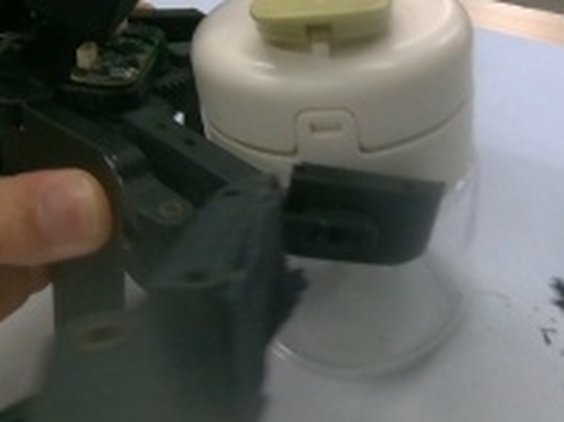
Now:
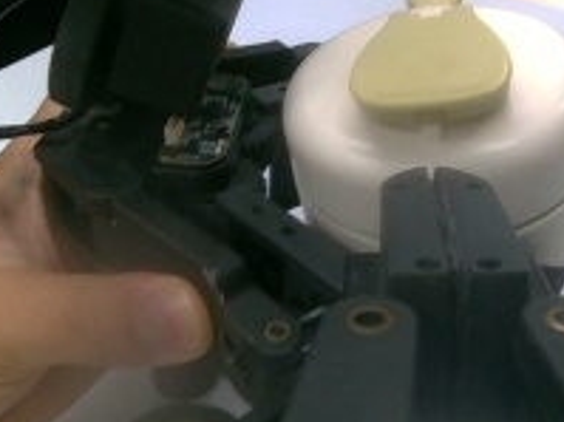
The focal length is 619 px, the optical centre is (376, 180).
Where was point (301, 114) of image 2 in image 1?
[208, 43]
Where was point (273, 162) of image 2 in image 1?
[185, 109]
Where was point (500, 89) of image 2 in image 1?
[380, 12]
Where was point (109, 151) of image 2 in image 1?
[21, 66]
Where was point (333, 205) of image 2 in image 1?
[233, 121]
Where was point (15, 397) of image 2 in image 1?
out of view
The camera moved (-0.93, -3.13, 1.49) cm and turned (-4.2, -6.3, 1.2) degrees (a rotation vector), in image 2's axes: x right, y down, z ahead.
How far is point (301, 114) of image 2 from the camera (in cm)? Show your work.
In image 1: (208, 43)
Lens distortion: small
With the camera's turn undone = (208, 43) rotated by (4.2, 6.3, -1.2) degrees = (274, 1)
Disparity in y = 1 - 114 = -113 px
Pixels from centre = 1 - 180 = -179 px
Depth = (focal length * move down - pixels from centre * move ahead) / disparity = (619 * (-3.13) - (-179) * 1.49) / (-113) = (-1937.47 - (-266.71)) / (-113) = -1670.76 / (-113) = 14.8 cm
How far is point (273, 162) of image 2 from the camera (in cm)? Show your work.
In image 1: (185, 109)
Lens distortion: small
With the camera's turn undone = (185, 109) rotated by (4.2, 6.3, -1.2) degrees = (254, 68)
Disparity in y = 68 - 162 = -94 px
Pixels from centre = 68 - 180 = -112 px
Depth = (focal length * move down - pixels from centre * move ahead) / disparity = (619 * (-3.13) - (-112) * 1.49) / (-94) = (-1937.47 - (-166.88)) / (-94) = -1770.59 / (-94) = 18.8 cm
